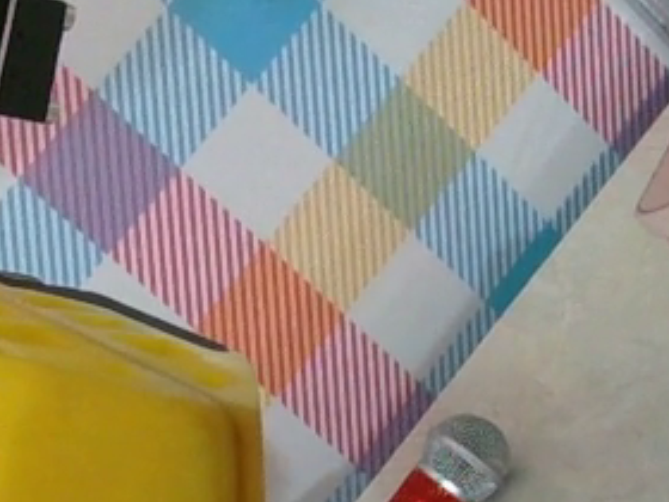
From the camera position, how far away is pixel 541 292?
27.82 inches

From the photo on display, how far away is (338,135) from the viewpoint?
2.536 ft

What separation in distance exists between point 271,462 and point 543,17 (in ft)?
1.43

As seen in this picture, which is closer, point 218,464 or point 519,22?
point 218,464

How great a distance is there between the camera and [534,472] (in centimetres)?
54.3

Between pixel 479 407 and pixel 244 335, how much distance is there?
0.639 feet

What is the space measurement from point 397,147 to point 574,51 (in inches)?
7.11

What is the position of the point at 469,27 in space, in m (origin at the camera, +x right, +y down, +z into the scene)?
(0.108, -0.182, 0.815)

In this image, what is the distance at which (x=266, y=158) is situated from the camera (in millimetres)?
752

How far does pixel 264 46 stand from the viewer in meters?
0.76

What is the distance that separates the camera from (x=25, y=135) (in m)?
0.69

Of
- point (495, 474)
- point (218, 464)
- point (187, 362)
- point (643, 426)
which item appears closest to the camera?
point (218, 464)

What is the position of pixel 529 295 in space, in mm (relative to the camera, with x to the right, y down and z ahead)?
(141, 34, 717)

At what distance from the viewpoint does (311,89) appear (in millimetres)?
767

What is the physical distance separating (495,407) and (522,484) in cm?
9.2

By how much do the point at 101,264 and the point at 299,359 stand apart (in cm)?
17.5

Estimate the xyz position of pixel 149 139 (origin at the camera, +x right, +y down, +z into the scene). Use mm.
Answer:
(-143, -85, 722)

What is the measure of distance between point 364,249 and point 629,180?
0.20m

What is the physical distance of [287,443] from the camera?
74.7 cm

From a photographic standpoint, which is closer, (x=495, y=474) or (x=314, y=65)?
(x=495, y=474)

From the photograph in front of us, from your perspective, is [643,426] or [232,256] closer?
[643,426]

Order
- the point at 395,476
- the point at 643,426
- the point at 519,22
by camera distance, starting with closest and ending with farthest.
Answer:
1. the point at 643,426
2. the point at 395,476
3. the point at 519,22

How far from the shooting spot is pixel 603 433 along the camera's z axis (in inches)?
20.56
